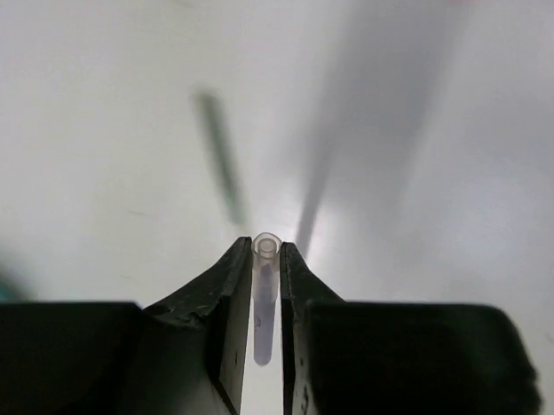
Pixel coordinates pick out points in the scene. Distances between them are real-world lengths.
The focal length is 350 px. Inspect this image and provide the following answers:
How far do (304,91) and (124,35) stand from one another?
0.465ft

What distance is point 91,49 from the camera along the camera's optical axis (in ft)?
0.877

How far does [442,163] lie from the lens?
0.236m

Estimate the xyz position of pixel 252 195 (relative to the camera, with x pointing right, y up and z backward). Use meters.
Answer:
(-0.019, 0.009, -0.270)

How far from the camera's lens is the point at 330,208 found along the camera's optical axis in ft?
0.853

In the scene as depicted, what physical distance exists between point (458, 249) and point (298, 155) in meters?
0.134

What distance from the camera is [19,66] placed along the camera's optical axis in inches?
11.16

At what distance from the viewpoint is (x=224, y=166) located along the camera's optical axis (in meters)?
0.268

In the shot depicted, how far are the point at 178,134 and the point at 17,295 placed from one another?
24.6cm

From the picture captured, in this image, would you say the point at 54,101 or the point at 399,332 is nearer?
the point at 399,332

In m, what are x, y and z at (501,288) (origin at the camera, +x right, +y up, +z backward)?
(0.163, -0.059, -0.249)

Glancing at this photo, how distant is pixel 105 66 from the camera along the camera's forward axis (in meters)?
0.269

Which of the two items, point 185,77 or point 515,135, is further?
point 185,77

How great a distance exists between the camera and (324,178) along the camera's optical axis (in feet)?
0.838

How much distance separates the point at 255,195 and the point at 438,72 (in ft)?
0.496

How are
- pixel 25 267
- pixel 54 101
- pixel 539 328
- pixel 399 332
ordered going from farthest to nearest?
pixel 25 267, pixel 54 101, pixel 539 328, pixel 399 332

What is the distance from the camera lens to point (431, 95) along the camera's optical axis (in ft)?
0.746

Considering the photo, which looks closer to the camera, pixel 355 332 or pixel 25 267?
pixel 355 332

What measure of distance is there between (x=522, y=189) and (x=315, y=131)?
0.144m

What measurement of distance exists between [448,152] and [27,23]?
33.2 centimetres

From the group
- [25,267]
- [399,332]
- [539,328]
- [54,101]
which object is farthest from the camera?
[25,267]

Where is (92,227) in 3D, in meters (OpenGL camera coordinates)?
(-0.163, -0.018, -0.308)

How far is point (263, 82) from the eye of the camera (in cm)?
24.8
